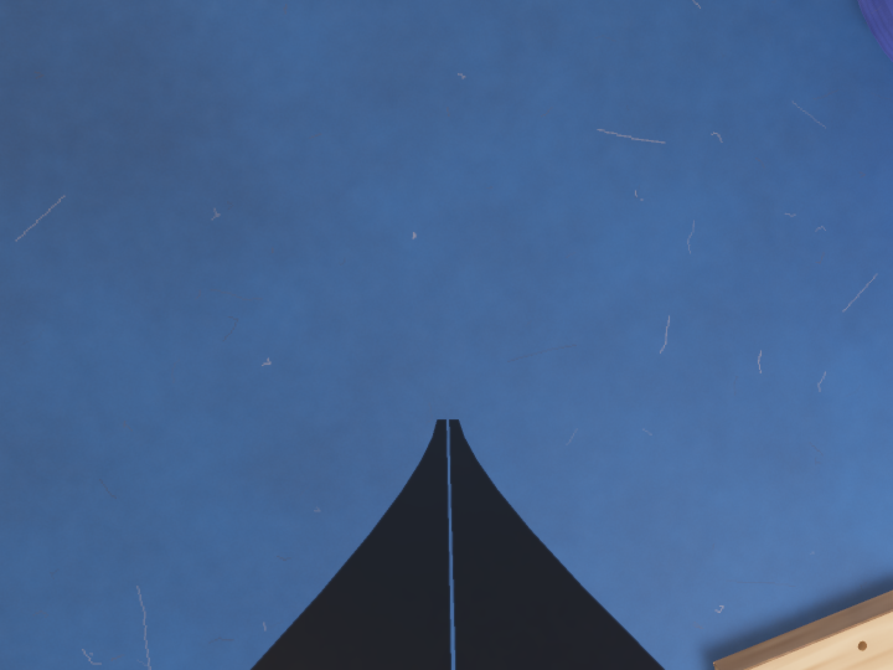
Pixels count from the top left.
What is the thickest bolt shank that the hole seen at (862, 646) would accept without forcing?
About 4 mm.
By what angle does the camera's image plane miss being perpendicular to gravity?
About 6°.
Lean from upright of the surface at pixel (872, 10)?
About 16°.
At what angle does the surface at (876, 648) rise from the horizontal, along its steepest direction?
About 0°.
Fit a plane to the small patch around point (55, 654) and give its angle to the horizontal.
About 0°.
